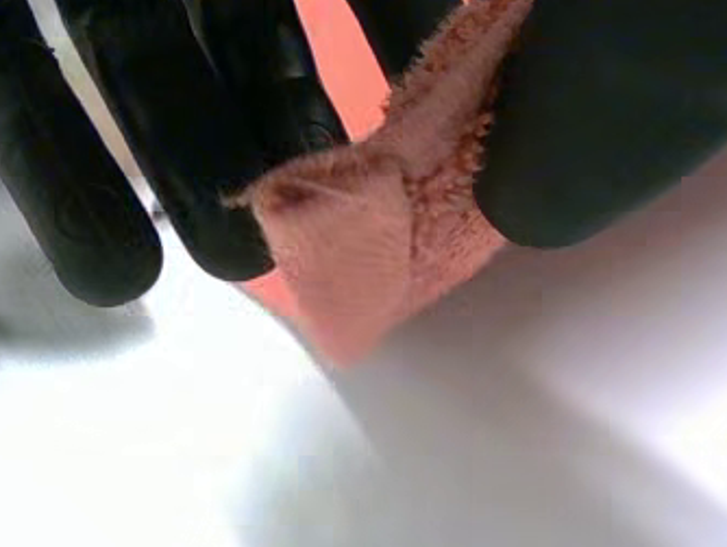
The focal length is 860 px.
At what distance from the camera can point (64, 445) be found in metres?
0.323

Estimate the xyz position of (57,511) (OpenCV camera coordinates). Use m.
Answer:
(-0.111, 0.086, 0.304)

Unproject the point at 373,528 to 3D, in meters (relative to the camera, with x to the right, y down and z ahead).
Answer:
(0.003, 0.076, 0.255)

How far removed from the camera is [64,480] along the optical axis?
0.312 metres

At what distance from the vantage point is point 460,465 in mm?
257

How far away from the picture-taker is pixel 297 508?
0.865 ft

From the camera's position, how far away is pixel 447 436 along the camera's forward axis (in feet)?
0.864

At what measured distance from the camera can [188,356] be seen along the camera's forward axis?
0.324 metres

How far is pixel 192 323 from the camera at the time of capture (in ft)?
1.068

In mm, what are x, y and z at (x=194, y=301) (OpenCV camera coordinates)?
(-66, 11, 331)

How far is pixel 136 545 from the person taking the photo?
283mm

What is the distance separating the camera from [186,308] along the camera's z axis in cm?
33.2
